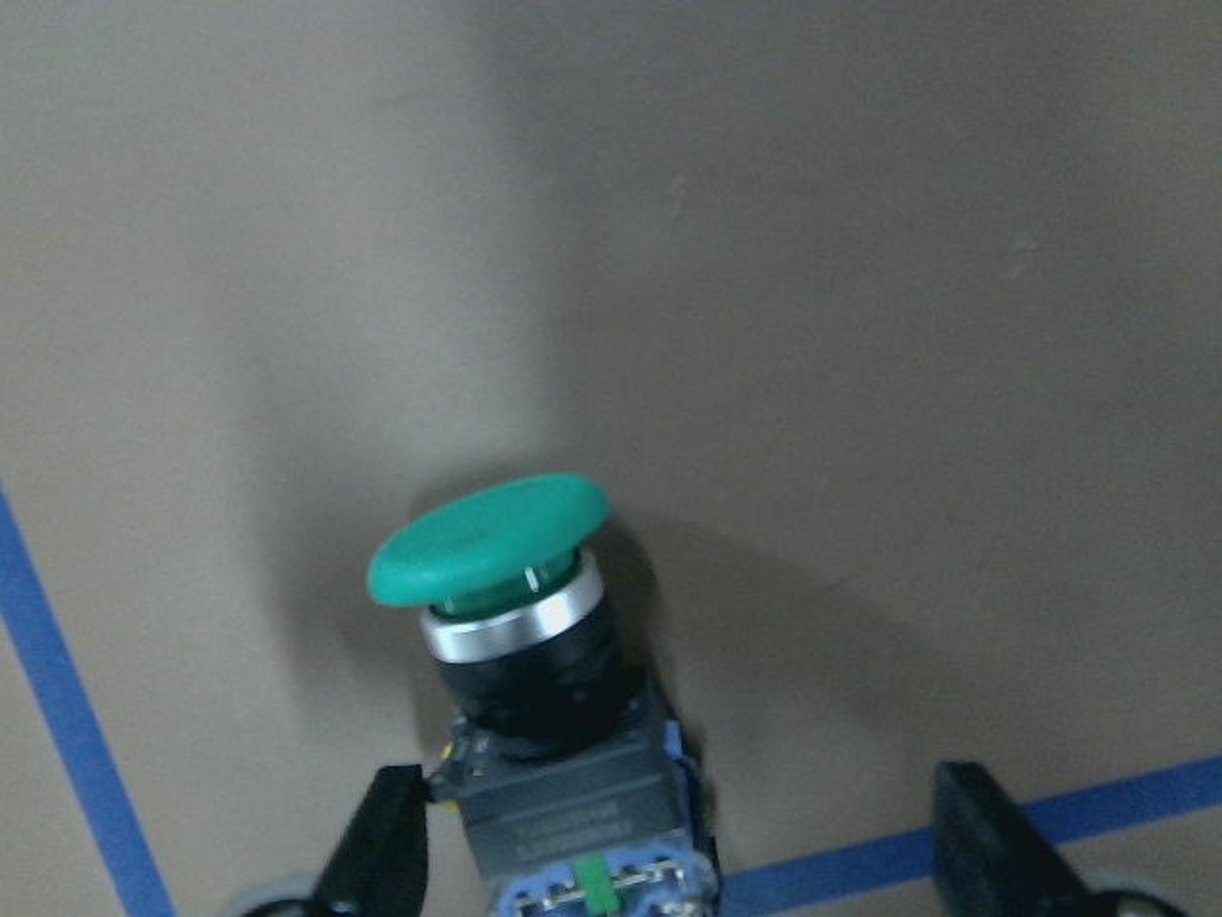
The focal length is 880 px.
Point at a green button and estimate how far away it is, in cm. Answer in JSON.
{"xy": [489, 553], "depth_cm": 12.4}
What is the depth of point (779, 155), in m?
0.146
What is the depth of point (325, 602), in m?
0.162
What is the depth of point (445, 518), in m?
0.141
